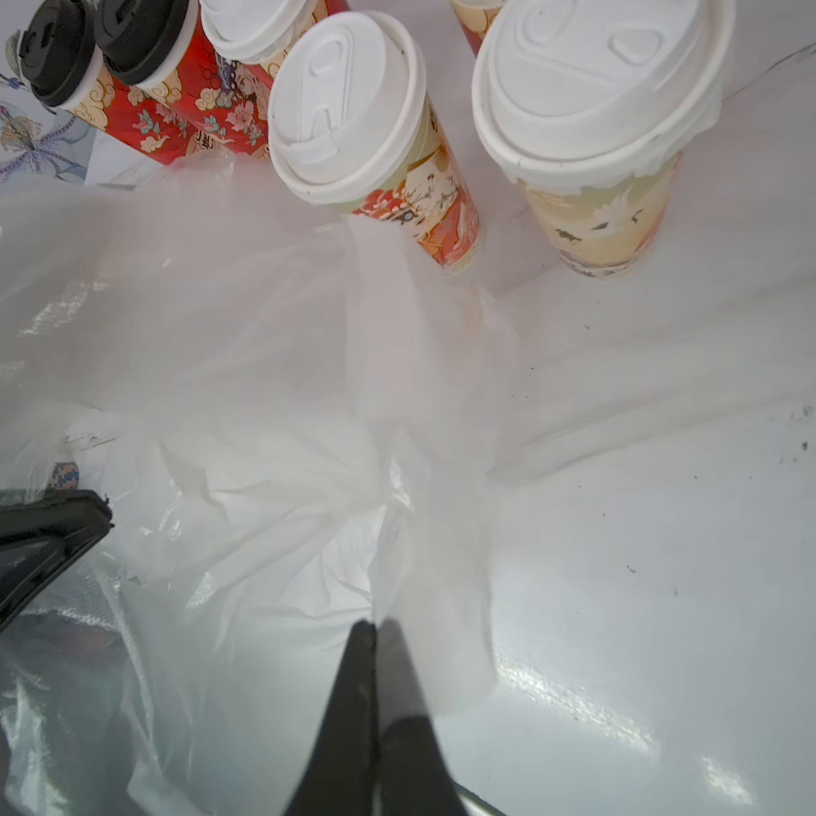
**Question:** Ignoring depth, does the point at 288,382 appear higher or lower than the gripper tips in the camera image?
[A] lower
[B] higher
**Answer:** B

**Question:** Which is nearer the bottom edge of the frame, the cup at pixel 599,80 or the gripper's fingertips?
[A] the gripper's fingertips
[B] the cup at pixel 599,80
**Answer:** A

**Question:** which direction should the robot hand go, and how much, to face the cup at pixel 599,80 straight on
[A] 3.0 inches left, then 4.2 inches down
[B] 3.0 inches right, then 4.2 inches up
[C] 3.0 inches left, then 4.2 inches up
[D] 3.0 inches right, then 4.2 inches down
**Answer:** B

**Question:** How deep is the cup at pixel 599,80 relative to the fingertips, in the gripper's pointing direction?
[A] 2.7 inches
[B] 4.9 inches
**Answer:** B

